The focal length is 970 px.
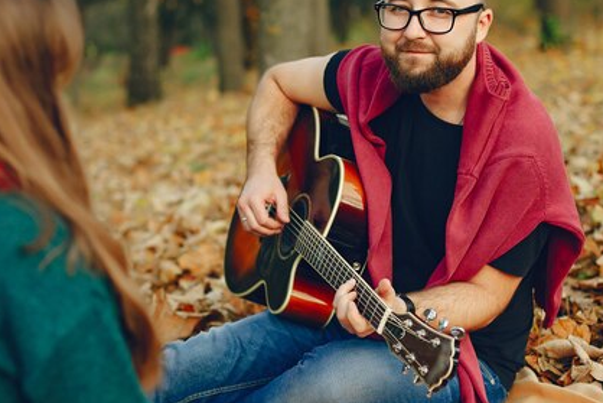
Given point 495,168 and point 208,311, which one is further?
point 208,311

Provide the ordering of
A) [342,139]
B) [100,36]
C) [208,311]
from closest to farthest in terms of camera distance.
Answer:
[342,139] < [208,311] < [100,36]

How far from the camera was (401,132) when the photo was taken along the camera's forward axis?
3.58 m

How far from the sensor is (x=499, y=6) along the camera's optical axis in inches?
967

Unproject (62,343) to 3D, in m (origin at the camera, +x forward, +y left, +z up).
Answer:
(1.57, 0.39, -0.23)

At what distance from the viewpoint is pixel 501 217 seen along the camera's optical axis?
319 centimetres

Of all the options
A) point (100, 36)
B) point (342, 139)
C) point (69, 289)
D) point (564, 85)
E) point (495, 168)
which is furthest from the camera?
point (100, 36)

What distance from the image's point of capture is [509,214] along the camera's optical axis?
10.4ft

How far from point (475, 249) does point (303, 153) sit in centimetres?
100

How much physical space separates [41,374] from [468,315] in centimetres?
188

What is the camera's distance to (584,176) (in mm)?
6017

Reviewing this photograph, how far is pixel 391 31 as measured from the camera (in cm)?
348

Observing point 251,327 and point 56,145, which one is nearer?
point 56,145

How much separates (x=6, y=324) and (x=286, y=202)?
2293 millimetres

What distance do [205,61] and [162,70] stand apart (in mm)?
1538

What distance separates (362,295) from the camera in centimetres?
306

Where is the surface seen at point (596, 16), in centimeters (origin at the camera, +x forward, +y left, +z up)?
(2279, -688, 431)

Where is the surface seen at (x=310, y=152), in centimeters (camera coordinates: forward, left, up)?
(389, -4, 20)

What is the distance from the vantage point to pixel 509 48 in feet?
61.1

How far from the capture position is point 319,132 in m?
3.93

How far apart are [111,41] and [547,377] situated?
2571 cm

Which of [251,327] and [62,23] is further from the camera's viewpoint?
[251,327]

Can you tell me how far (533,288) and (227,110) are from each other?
9.98 meters
